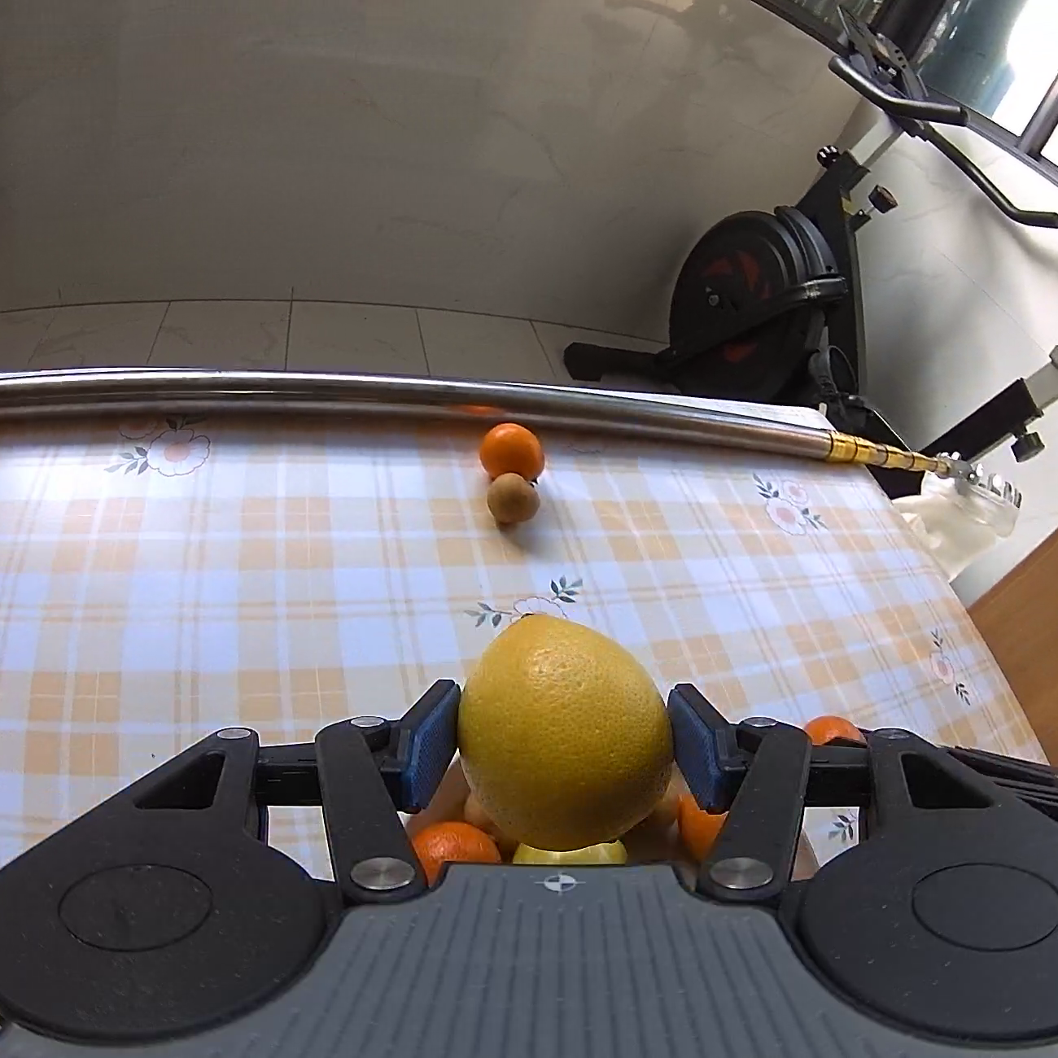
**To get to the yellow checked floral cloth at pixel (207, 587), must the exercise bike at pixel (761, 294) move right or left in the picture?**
Left

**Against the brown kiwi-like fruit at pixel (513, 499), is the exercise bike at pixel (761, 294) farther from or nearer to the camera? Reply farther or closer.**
Farther

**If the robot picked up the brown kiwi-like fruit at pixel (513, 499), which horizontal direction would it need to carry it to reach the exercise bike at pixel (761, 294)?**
Right

